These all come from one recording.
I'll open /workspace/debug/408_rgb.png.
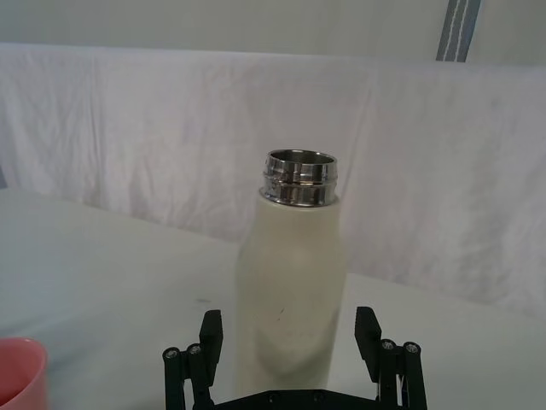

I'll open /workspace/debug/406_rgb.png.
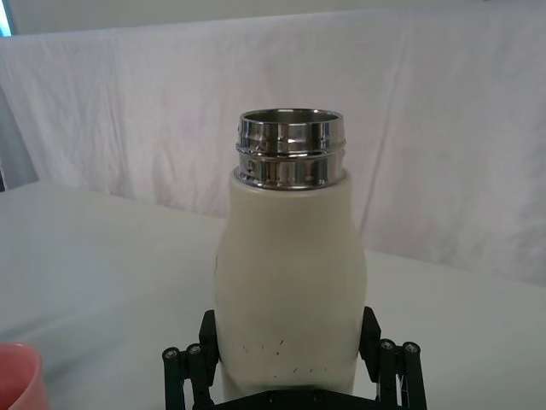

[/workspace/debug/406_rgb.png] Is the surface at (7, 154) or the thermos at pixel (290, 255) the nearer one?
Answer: the thermos at pixel (290, 255)
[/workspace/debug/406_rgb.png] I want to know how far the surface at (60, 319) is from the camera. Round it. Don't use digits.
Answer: thirty-five centimetres
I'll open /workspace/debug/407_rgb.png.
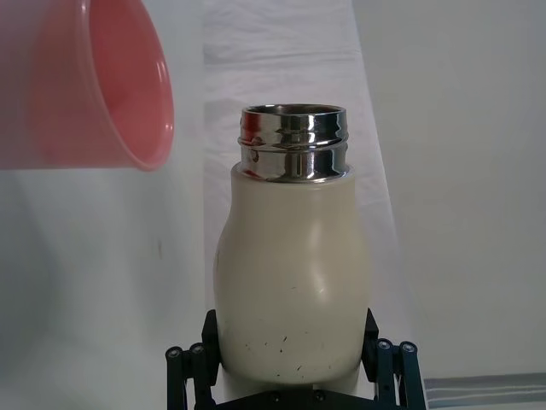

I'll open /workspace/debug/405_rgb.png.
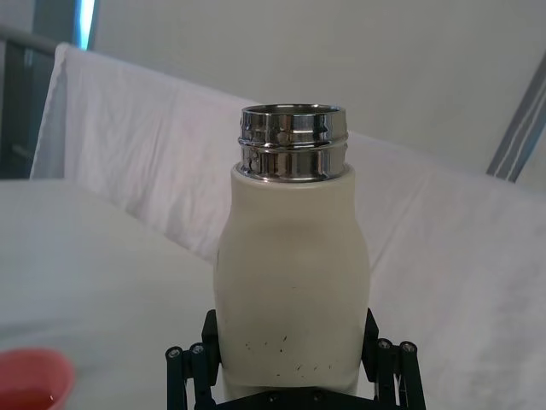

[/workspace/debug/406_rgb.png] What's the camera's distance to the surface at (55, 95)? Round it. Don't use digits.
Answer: seventy-four centimetres
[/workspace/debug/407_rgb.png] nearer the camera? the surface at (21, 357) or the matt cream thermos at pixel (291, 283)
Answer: the matt cream thermos at pixel (291, 283)
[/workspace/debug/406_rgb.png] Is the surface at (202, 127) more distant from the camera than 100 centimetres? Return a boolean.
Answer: false
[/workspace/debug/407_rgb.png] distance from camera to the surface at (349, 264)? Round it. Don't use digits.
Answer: fourteen centimetres
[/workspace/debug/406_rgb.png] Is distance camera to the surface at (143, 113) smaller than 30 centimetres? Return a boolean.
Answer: false
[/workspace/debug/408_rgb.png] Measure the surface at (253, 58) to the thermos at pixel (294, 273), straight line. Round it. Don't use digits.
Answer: forty-eight centimetres
